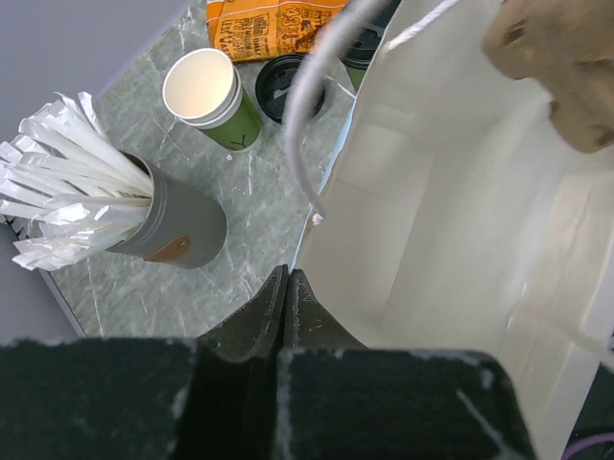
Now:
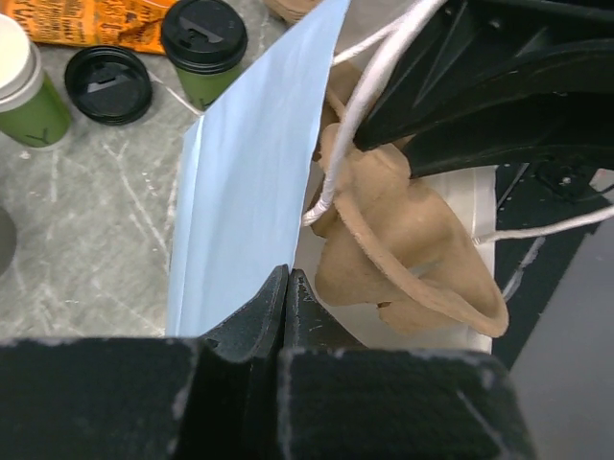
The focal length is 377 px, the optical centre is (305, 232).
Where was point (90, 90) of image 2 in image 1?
[275, 96]
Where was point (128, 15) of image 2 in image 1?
[303, 23]
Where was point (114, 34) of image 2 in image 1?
[292, 43]
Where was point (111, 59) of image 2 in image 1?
[291, 66]
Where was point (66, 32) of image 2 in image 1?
[256, 48]
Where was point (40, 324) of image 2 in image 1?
[244, 294]
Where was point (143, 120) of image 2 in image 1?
[318, 117]
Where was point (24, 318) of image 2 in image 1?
[233, 289]
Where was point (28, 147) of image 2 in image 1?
[231, 150]
